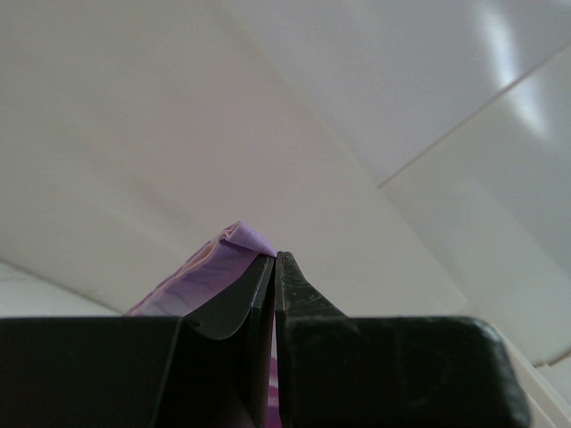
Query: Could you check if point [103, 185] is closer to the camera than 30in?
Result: Yes.
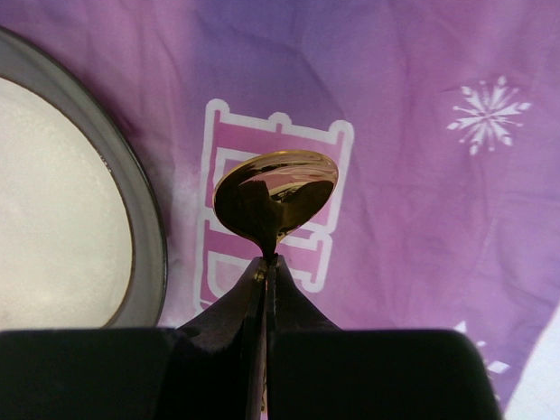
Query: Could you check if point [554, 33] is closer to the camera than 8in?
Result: Yes.
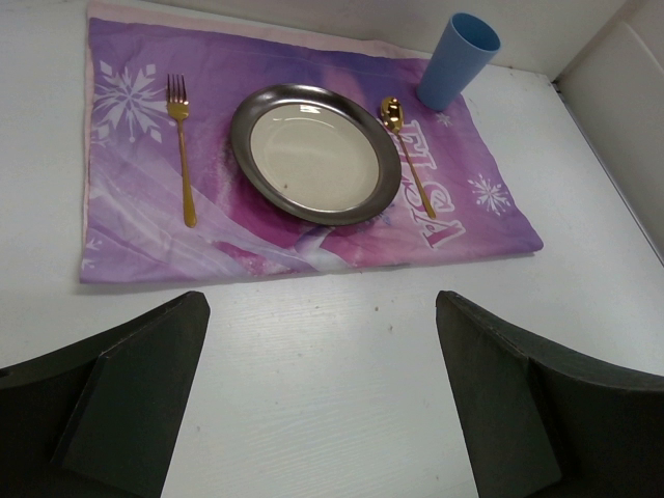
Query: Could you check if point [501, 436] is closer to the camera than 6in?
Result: Yes.
